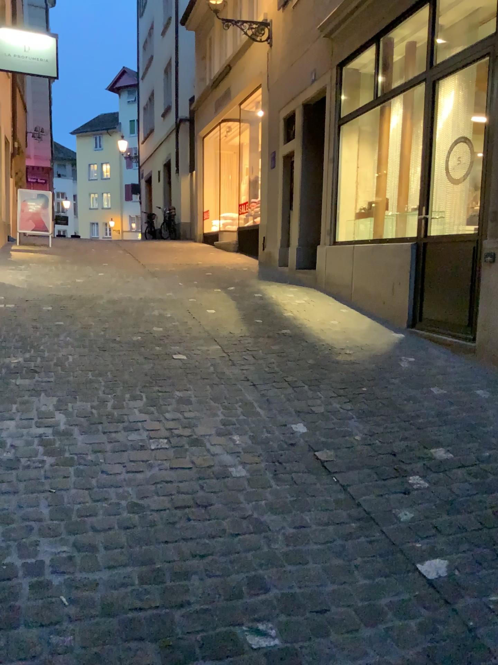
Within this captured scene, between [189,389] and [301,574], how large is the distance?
5.89 feet

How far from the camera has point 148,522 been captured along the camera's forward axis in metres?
2.12

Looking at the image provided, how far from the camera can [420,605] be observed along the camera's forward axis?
1821mm

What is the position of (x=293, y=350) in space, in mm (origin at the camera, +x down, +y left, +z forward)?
(212, -375, 4562)

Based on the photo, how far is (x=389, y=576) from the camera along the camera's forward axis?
195 cm

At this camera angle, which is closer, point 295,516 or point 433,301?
point 295,516

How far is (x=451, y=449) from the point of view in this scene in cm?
290

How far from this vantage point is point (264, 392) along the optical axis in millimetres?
3623

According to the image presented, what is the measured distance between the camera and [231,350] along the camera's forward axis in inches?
177

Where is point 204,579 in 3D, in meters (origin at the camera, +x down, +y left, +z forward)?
(0.85, 0.14, 1.84)

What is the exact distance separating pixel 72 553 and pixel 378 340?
141 inches

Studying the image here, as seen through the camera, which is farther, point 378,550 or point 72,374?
point 72,374

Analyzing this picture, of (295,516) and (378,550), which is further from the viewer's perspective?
(295,516)

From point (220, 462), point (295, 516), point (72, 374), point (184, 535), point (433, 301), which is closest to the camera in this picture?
point (184, 535)

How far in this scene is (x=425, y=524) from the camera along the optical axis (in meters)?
2.27

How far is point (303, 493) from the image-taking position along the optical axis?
2447 mm

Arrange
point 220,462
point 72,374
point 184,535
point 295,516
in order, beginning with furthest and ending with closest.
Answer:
point 72,374, point 220,462, point 295,516, point 184,535

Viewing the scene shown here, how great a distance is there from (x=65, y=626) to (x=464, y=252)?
4.06 meters

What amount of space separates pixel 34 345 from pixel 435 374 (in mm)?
3075

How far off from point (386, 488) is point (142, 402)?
150 centimetres

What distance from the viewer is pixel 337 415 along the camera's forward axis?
332 centimetres

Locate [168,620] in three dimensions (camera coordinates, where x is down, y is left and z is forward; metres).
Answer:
(0.88, 0.24, 1.64)

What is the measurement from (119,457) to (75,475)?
0.25 metres
